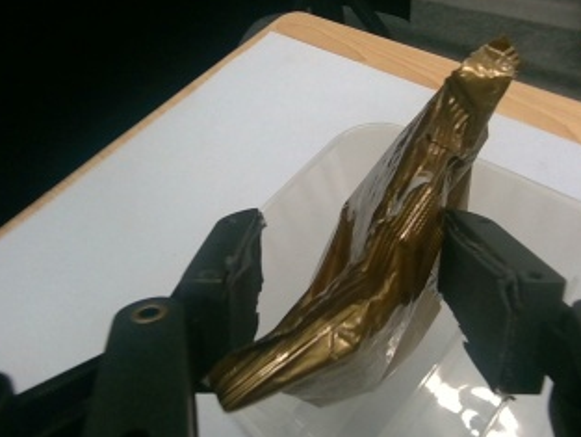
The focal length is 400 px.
Prompt: Is the gap between the camera and the spot at x=286, y=147 smaller than 72 centimeters?
Response: yes

Prompt: how far between the spot at x=179, y=75 and the spot at x=4, y=216
[centimetres] Tell me briefly.
Response: Estimated: 25.7 centimeters.

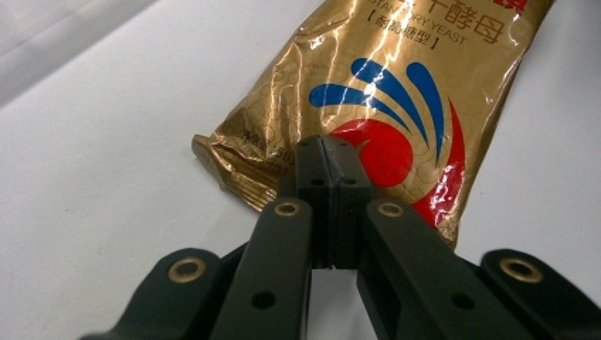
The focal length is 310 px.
Prompt: Is the gap between the camera and the spot at x=529, y=91 smaller than 27 centimeters?
Response: yes

Prompt: how far between the spot at x=486, y=186 and the spot at x=396, y=153
[centimetres] Tell me briefly.
Response: Estimated: 5.1 centimeters.

